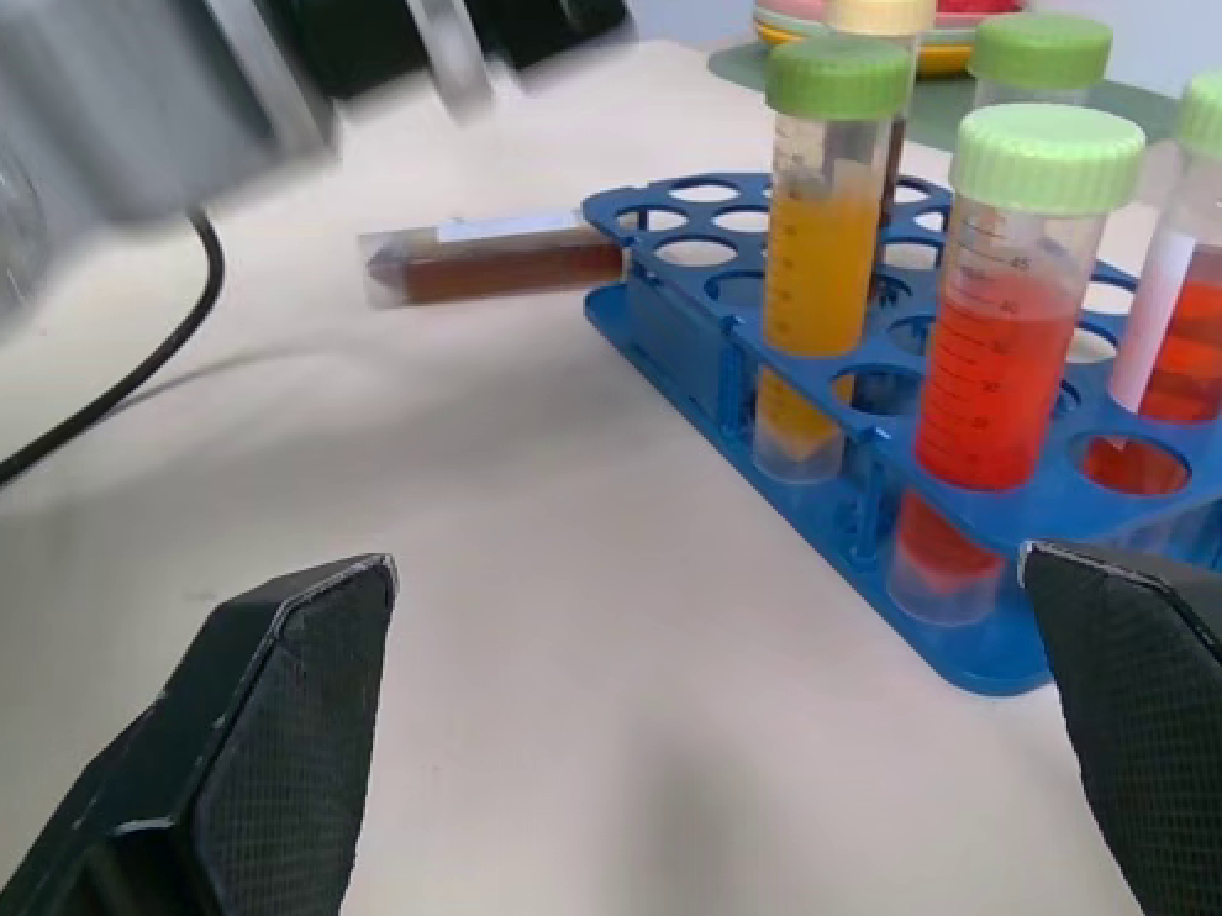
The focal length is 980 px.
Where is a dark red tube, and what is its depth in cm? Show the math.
Pixel: (502, 255)
Endpoints: (487, 219), (496, 298)
Span in the image = sqrt((496 - 487)^2 + (298 - 219)^2) = 80 px
True span ≈ 3.1 cm
Depth = focal length * true span / span in the image = 980 * 3.1 / 80 = 38.0 cm
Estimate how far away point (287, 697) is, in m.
0.07
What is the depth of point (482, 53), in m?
0.20
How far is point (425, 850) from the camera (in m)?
0.19
